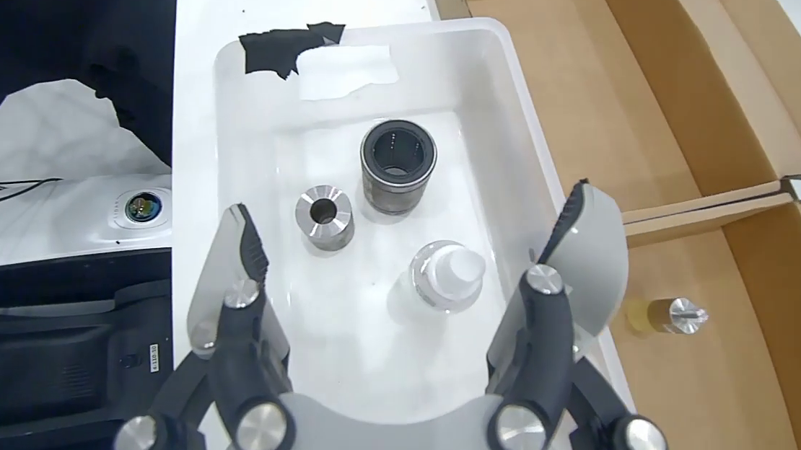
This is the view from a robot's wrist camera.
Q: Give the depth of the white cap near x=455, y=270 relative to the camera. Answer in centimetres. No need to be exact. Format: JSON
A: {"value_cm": 14}
